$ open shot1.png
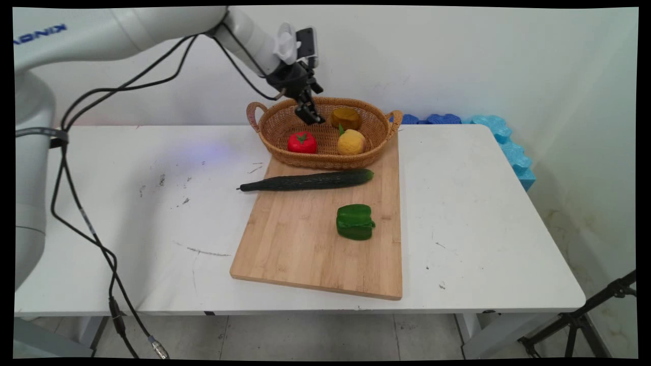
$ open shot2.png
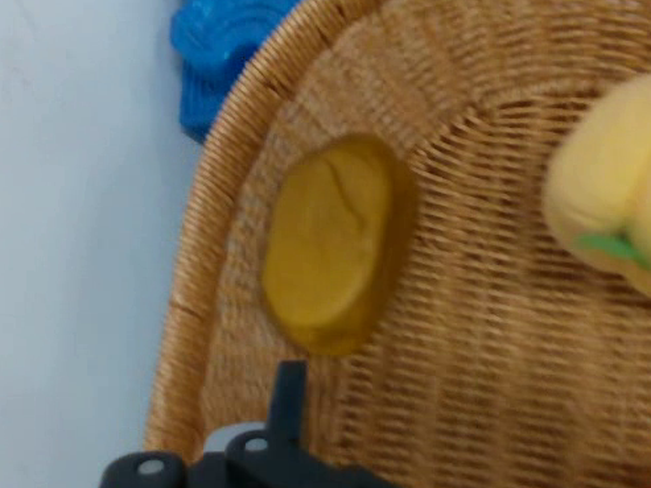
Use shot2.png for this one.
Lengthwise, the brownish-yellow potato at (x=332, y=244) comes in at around 92 mm.
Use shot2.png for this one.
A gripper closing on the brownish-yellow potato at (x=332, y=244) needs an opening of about 58 mm.
